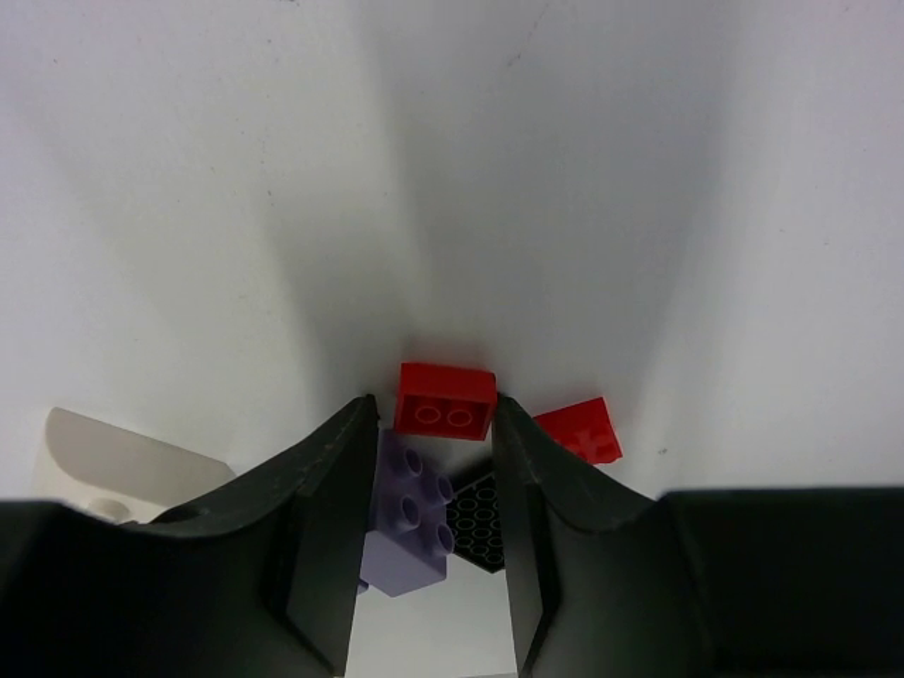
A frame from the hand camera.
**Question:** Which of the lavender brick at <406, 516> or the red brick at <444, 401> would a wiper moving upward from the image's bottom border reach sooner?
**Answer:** the lavender brick

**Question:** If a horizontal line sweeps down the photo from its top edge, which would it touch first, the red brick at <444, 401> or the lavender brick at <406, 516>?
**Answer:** the red brick

